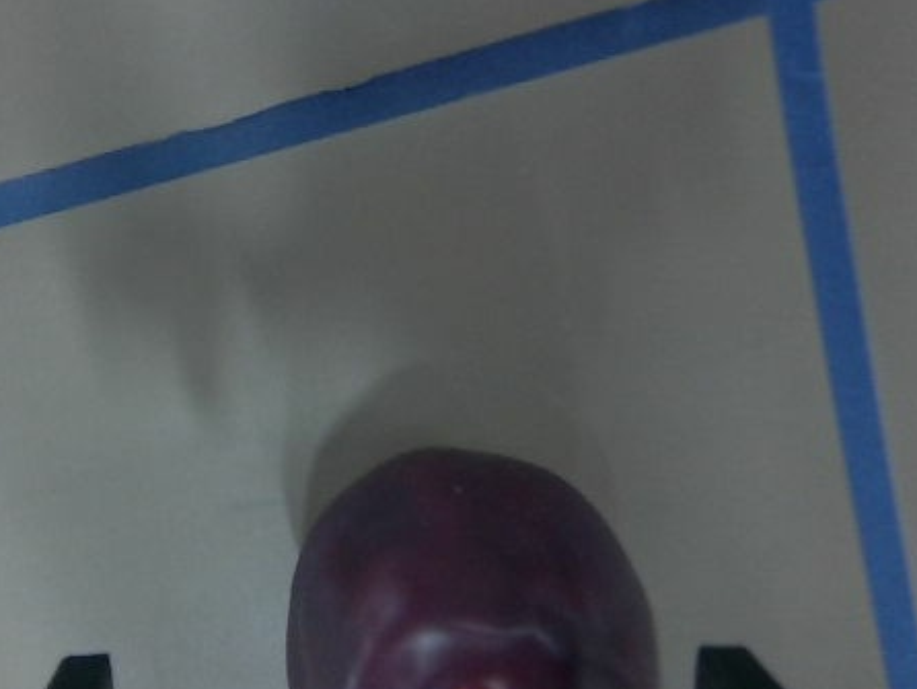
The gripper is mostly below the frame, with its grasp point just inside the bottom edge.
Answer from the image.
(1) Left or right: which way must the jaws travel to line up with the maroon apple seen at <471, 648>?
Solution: right
